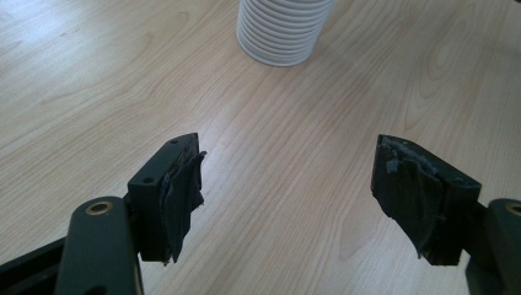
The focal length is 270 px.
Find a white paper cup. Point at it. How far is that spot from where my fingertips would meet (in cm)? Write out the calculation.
Where the fingertips would meet: pixel (283, 165), depth ≈ 11.4 cm
White paper cup: pixel (279, 23), depth ≈ 19.9 cm
Ahead = object depth − fingertip depth = 19.9 − 11.4 = 8.5 cm
Right of the fingertips ≈ 0.5 cm
Down from the fingertips ≈ -10.0 cm
Distance = √(ahead² + right² + down²) = √(8.5² + 0.5² + (-10.0)²) = 13.1 cm
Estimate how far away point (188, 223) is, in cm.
9.0
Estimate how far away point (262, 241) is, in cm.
16.8
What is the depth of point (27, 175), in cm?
16.2
